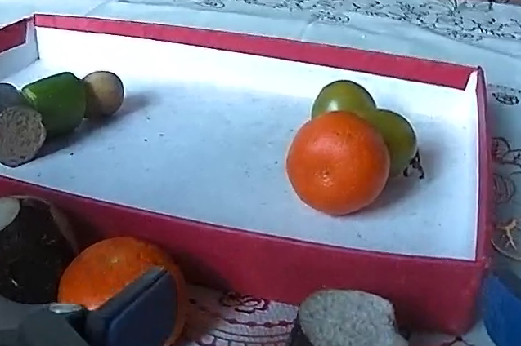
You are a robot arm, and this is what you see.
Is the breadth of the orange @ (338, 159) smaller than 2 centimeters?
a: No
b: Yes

a

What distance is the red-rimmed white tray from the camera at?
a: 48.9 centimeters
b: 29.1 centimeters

b

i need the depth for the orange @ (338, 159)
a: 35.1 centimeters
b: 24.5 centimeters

b

